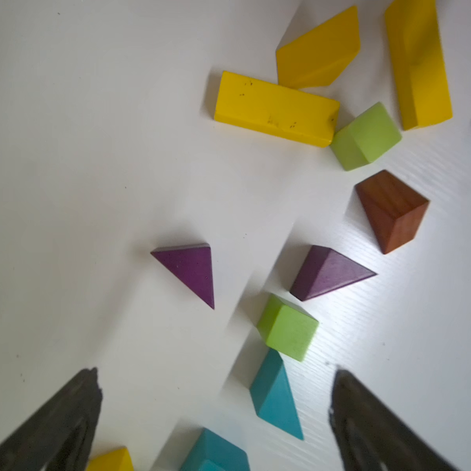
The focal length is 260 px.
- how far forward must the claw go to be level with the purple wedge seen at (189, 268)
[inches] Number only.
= 3.8
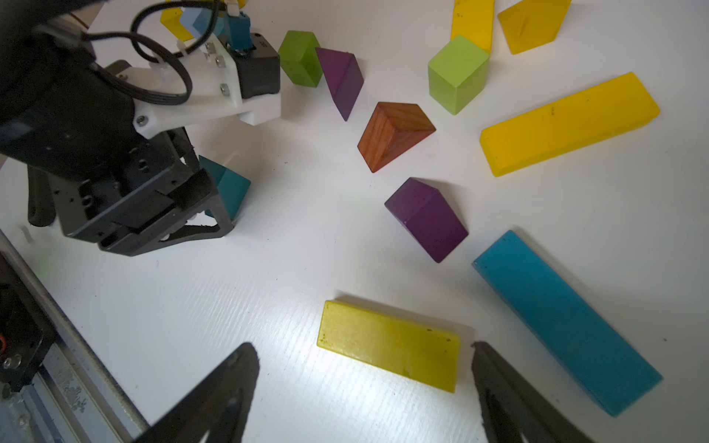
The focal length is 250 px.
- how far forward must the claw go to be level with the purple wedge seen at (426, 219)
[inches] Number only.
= 3.1
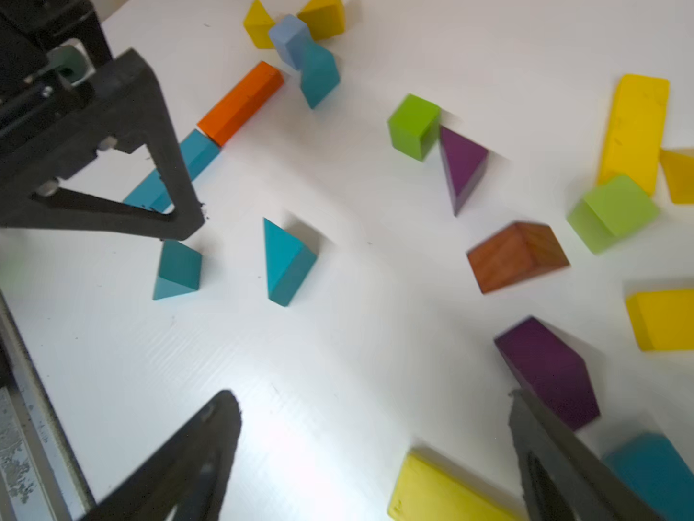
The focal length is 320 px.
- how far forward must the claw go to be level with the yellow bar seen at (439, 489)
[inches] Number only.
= 1.2
